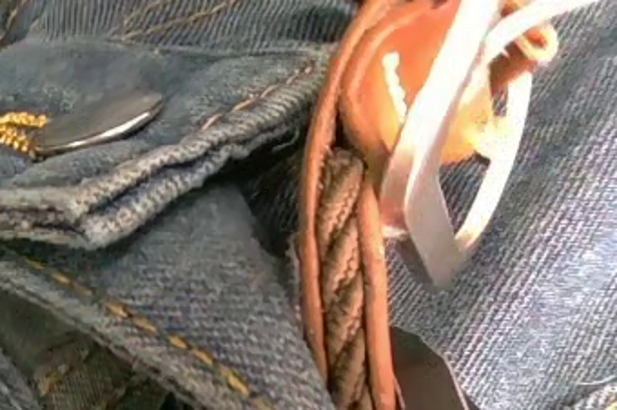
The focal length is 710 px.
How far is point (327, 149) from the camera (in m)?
0.07
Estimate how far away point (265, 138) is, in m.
0.08
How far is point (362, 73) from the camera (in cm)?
7.1
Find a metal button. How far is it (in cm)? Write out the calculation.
Location: (106, 120)
Edge pixels: (31, 141), (162, 104)
Apparent span = √((162 − 31)² + (141 − 104)²) = 136 px
True span ≈ 1.8 cm
Depth = focal length × true span / apparent span = 710 × 1.8 / 136 = 9.4 cm
